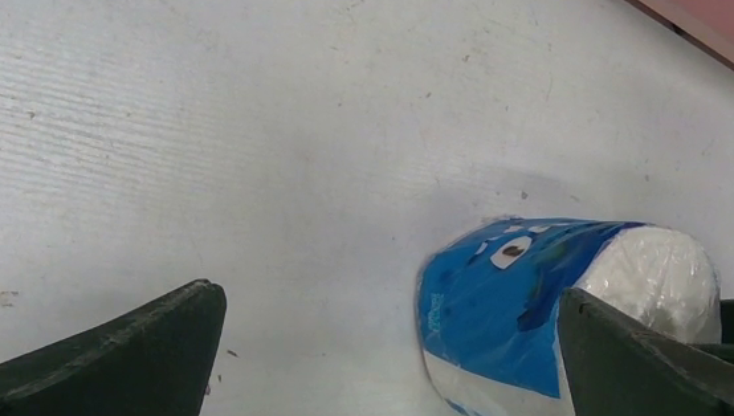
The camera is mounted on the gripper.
From where the picture was taken, pixel (338, 111) is about 27.8 cm away.
Measured from the camera, pixel (688, 31) sits behind pixel (145, 37) by 15.3 cm.
Judging by eye, pixel (537, 160) is 33.9 cm from the camera.
Pixel (522, 160) is farther from the camera than pixel (192, 88) by 8.7 cm.
Looking through the camera, pixel (690, 3) is about 37.0 cm away.
